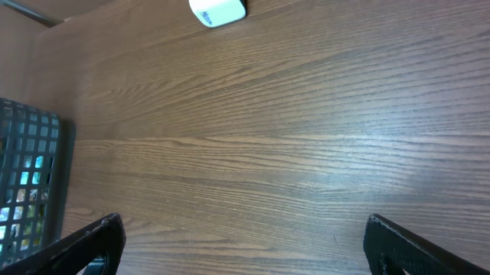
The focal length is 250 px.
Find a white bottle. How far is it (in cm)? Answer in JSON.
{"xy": [217, 12], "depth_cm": 42.9}
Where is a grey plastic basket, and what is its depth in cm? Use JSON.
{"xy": [38, 136], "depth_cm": 55.9}
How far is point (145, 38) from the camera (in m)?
0.567
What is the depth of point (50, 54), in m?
0.785
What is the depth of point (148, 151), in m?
0.507
